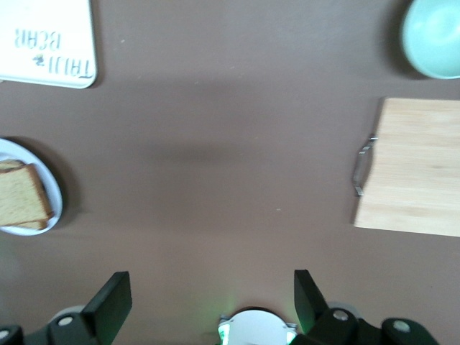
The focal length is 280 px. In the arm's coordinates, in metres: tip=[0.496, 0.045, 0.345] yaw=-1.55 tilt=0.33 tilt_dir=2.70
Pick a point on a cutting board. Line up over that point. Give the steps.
Cutting board: at (411, 188)
Going straight down, the gripper lands at: (253, 128)
Gap right in the picture ≈ 0.276 m
Gap up in the picture ≈ -0.096 m
Picture right, in the arm's axes = (cos(yaw), sin(yaw)) = (cos(-1.55), sin(-1.55)) = (0.021, -1.000)
Picture up, in the arm's axes = (-sin(yaw), cos(yaw)) = (1.000, 0.021)
Move = gap right · picture right + gap up · picture up = 0.276 · (0.021, -1.000) + (-0.096) · (1.000, 0.021) = (-0.090, -0.278) m
Goal = tip + move = (0.496, 0.045) + (-0.090, -0.278) = (0.406, -0.233) m
Distance to move = √((-0.090)² + (-0.278)²) = 0.292 m
Lined up to begin with (within 0.02 m)? 0.292 ≥ 0.02, so no
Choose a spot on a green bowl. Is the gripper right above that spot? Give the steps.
Green bowl: at (430, 34)
Going straight down, the gripper lands at: (253, 128)
Gap right in the picture ≈ 0.243 m
Gap up in the picture ≈ 0.144 m
Picture right, in the arm's axes = (cos(yaw), sin(yaw)) = (cos(-1.55), sin(-1.55)) = (0.021, -1.000)
Picture up, in the arm's axes = (-sin(yaw), cos(yaw)) = (1.000, 0.021)
Move = gap right · picture right + gap up · picture up = 0.243 · (0.021, -1.000) + 0.144 · (1.000, 0.021) = (0.149, -0.240) m
Goal = tip + move = (0.496, 0.045) + (0.149, -0.240) = (0.645, -0.195) m
Distance to move = √(0.149² + (-0.240)²) = 0.282 m
Lined up (within 0.02 m)? 0.282 ≥ 0.02, so no
